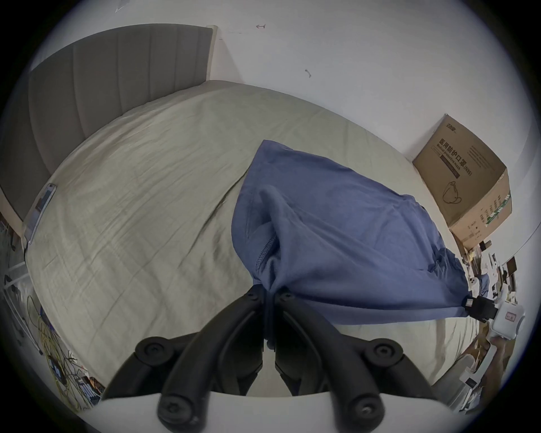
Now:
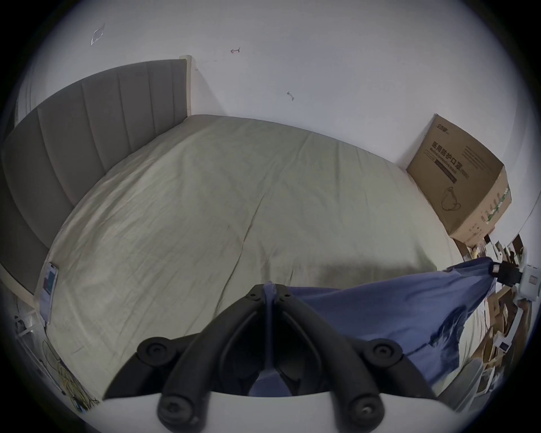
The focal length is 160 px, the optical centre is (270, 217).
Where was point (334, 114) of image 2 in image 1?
[347, 96]
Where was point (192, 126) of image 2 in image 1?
[210, 87]
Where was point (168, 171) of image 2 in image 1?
[186, 111]
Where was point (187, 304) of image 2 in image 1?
[185, 204]
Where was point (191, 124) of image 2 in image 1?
[209, 86]
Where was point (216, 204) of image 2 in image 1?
[230, 134]
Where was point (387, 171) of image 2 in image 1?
[393, 155]
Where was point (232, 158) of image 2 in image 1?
[248, 109]
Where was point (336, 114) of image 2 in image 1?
[350, 96]
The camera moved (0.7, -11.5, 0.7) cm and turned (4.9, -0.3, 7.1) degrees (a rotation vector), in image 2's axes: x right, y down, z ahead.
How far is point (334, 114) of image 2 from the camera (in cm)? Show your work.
Same point in image 1: (347, 96)
Lens distortion: too large to triangulate
Depth by eye ≈ 73.0 cm
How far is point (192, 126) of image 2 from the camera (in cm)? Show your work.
Same point in image 1: (210, 87)
Lens distortion: too large to triangulate
Depth by eye ≈ 62.2 cm
